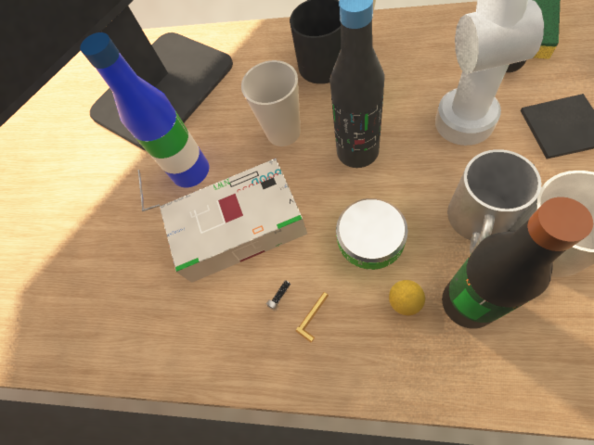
From the lens, the bottle @ <356, 87> is about 0.404 m away.
A straight line from the cup @ <272, 88> to point <216, 330> would be 0.334 m long.
The 3D distance between the bottle @ <356, 87> and point <102, 20> comes to 0.365 m.
Relative to the camera, the tile @ <561, 125> sits at a depth of 0.511 m.
The mug @ <316, 48> has a depth from the camera of 0.549 m.
The range from the camera to the cup @ <272, 88> is 0.540 m.
Between point <508, 259> and point <471, 316>, the greater distance from the camera belongs to point <471, 316>.
The z-distance from the camera to point <298, 33> is 0.541 m.
